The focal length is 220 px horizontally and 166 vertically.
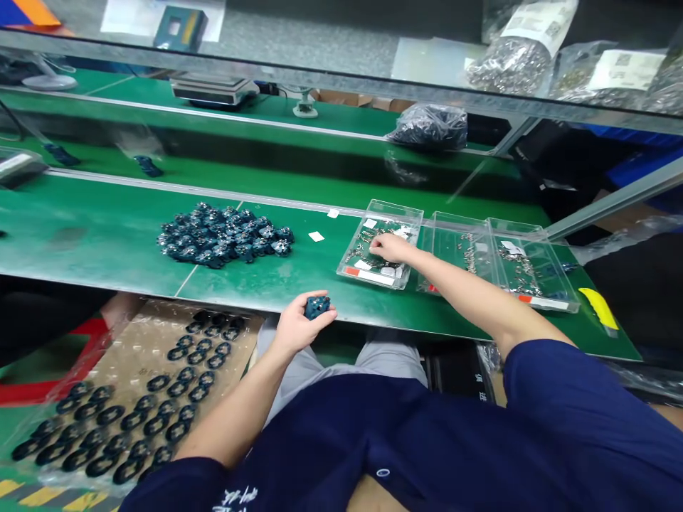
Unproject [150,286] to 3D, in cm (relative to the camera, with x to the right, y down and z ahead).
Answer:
(-43.3, 9.0, 48.7)

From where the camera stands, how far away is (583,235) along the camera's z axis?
4.455 feet

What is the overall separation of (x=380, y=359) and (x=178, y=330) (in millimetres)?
682

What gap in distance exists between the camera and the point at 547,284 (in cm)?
61.7

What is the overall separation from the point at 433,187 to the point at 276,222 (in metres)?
1.077

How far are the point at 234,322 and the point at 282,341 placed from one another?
1.828 feet

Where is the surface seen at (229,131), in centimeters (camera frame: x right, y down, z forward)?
(-59.2, -87.4, 114.8)

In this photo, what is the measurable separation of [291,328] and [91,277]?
0.517 meters

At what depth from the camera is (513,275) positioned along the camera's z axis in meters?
0.623

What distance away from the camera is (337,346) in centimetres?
108.5

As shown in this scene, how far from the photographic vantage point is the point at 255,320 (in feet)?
2.531

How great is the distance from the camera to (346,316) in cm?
48.5

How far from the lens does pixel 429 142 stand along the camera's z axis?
93.2 centimetres

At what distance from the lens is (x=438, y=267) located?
1.367 ft

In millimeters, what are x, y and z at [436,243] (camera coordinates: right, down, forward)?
(277, -48, 666)

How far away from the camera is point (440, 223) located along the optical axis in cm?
71.7
